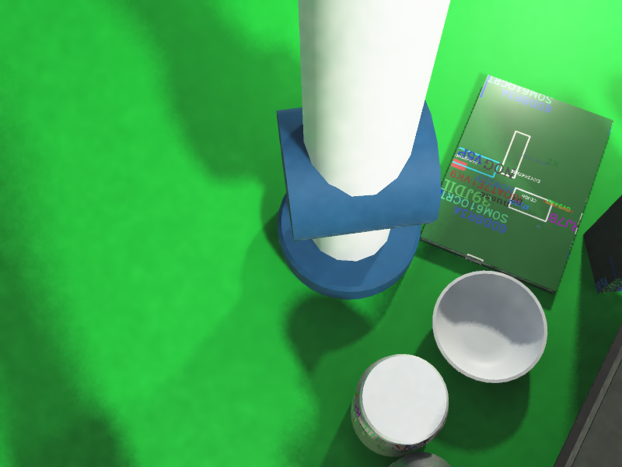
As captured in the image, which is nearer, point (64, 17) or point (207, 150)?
point (207, 150)

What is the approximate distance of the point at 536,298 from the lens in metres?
0.683

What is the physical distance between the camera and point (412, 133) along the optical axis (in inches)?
19.68

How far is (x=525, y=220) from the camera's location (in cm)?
73.2

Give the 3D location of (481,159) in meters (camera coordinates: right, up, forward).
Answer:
(0.178, 0.078, 0.757)

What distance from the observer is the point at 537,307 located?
0.682 m

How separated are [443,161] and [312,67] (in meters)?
0.376

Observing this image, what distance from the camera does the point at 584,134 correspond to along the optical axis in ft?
2.515

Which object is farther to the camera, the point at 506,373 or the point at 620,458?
the point at 506,373

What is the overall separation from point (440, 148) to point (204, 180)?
0.254m

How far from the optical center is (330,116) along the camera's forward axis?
17.76 inches

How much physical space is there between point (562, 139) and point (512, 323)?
0.683 feet

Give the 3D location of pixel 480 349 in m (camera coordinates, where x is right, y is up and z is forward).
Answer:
(0.162, -0.111, 0.694)

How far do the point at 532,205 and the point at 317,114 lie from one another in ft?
1.164

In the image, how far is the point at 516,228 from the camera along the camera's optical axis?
0.730 m

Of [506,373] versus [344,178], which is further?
[506,373]

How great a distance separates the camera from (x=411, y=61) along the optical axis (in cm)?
39.6

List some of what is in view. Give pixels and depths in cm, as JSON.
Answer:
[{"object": "bowl", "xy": [490, 327], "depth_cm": 70.1}]
